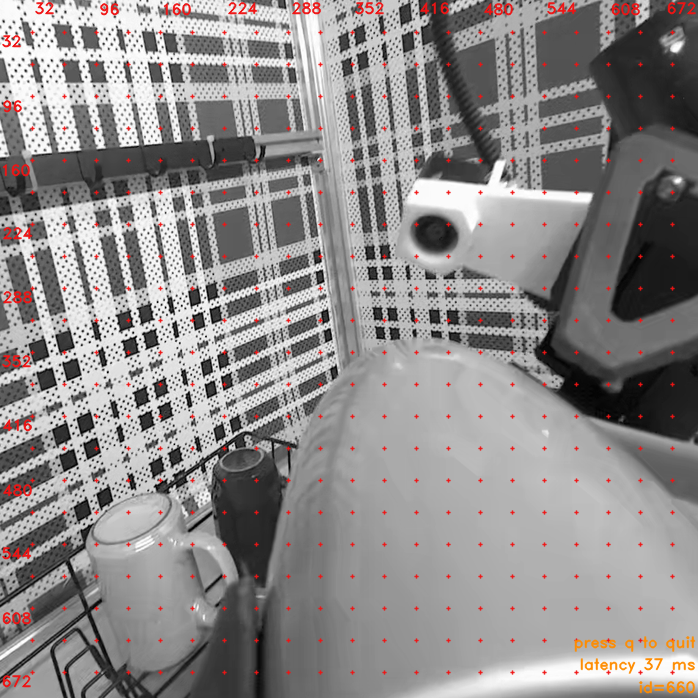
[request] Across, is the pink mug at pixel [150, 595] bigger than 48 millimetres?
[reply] Yes
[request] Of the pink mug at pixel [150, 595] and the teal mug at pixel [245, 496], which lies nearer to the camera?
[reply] The pink mug
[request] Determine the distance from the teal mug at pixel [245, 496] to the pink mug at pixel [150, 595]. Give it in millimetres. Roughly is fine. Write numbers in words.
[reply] One hundred twenty millimetres
